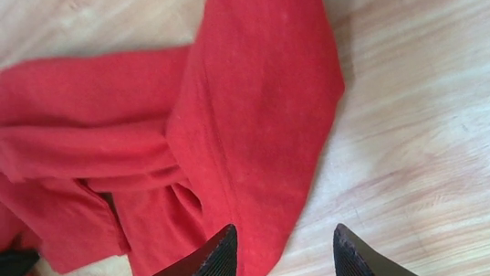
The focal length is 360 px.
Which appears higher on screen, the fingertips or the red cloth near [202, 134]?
In the photo, the red cloth near [202, 134] appears higher than the fingertips.
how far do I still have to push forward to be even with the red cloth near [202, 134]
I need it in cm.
Roughly 6.8 centimeters ahead of the tips.
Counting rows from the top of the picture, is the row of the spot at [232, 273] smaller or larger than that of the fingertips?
The row number is larger for the spot at [232, 273].
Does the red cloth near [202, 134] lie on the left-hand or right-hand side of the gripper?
Left!
